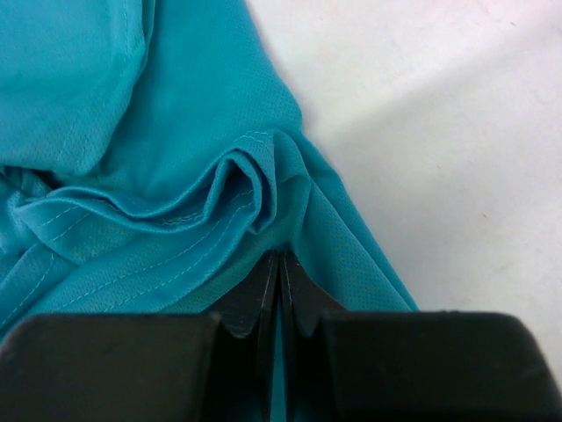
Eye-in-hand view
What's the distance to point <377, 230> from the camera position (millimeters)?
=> Close to 152 mm.
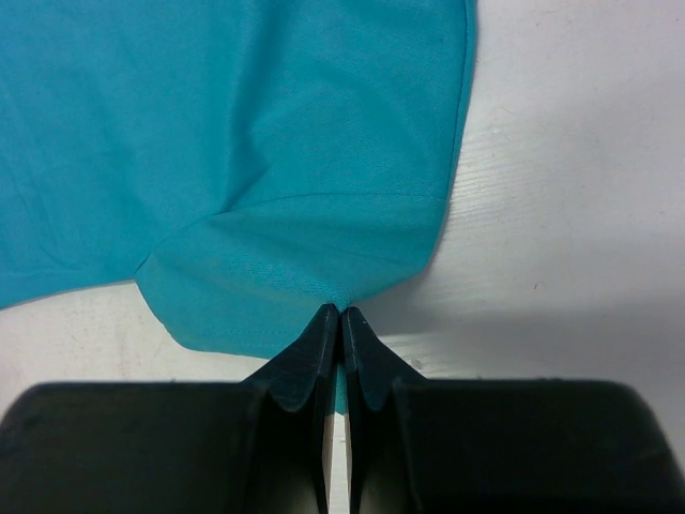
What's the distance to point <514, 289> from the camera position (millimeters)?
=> Close to 181 mm.
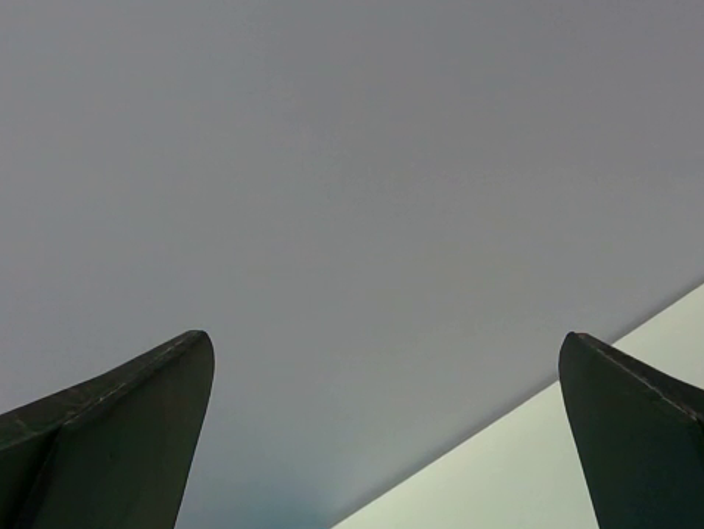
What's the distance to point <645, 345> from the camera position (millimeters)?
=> Close to 527 mm.
